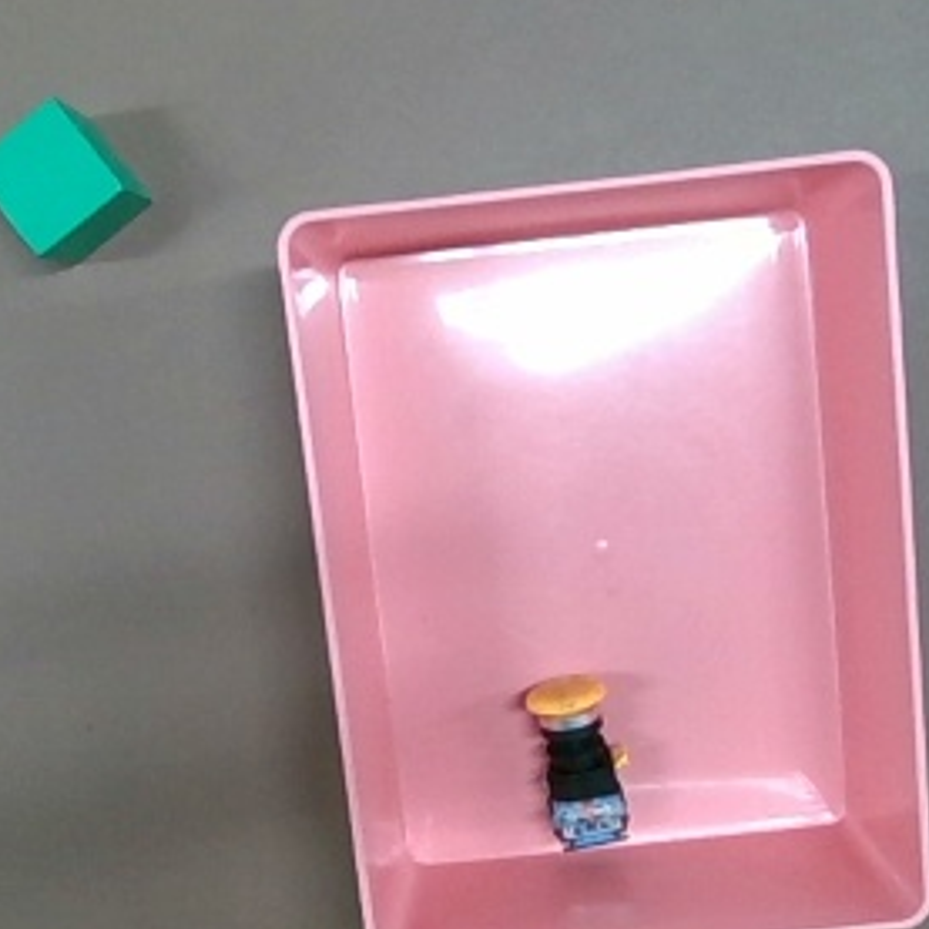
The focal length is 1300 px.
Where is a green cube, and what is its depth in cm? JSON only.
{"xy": [62, 186], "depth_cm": 55.9}
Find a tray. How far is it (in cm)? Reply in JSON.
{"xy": [877, 524], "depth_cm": 55.9}
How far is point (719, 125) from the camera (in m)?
0.595
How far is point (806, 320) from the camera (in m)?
0.606
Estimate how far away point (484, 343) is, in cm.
61.1
